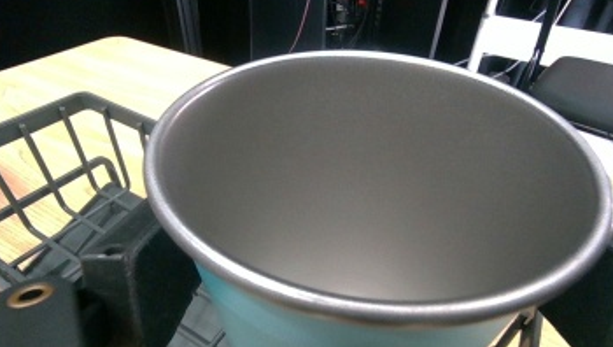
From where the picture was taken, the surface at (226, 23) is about 140 centimetres away.
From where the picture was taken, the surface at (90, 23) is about 117 centimetres away.
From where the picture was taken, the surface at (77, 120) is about 38 centimetres away.
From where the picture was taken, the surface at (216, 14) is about 140 centimetres away.
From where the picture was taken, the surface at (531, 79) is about 93 centimetres away.
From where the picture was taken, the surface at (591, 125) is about 80 centimetres away.
